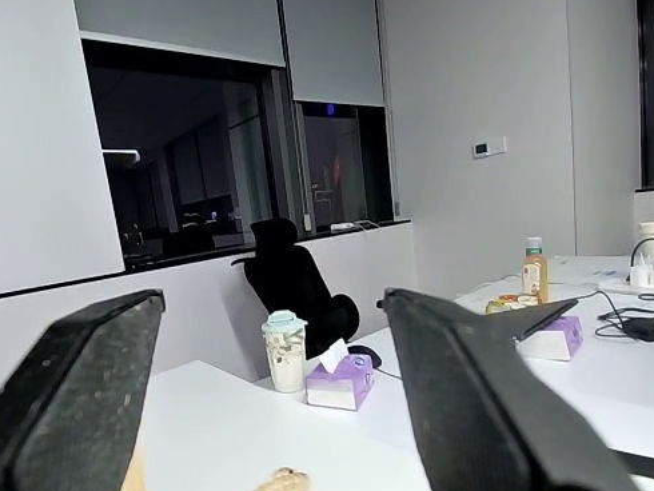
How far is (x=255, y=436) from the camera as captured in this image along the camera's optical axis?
63.6 cm

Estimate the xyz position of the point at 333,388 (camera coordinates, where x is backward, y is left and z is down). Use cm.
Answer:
(-71.1, -1.1, 25.7)

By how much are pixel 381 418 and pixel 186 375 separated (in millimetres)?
503

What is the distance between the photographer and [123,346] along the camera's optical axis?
0.246ft

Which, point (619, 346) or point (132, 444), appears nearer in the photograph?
point (132, 444)

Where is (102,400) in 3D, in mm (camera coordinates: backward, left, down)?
(-66, 39, 27)

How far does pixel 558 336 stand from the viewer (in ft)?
2.715

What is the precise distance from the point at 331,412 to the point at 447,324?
67.9 centimetres

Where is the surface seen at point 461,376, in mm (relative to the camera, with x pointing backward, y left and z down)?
(-68, -22, 22)

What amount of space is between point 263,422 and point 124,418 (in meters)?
0.670

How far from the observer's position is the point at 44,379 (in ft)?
0.186

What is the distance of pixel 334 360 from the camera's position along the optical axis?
73.4 cm

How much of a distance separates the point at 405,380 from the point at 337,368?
66.6 cm

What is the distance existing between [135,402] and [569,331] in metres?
0.943

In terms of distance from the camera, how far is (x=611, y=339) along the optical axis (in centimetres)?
90.7

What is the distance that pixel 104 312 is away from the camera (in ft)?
0.240

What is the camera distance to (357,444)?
23.29 inches

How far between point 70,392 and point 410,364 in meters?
0.065

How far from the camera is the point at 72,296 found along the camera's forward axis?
4.362 ft
